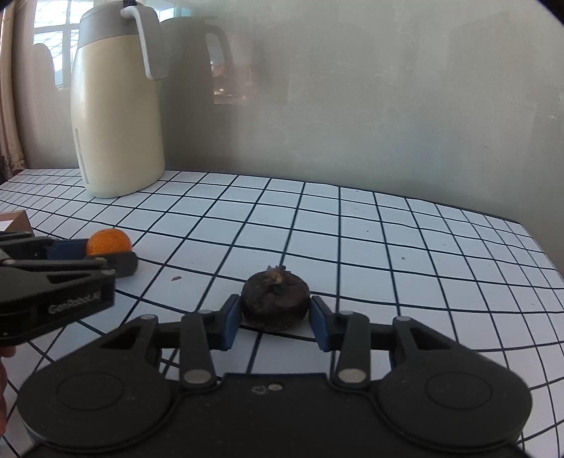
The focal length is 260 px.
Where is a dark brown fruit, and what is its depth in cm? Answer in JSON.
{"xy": [275, 296], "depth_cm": 13.6}
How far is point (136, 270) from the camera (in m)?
0.199
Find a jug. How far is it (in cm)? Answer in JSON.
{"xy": [120, 61], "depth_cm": 21.9}
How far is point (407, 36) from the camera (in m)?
0.235
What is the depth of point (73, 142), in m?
0.432
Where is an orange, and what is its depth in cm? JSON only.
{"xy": [106, 240], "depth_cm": 17.3}
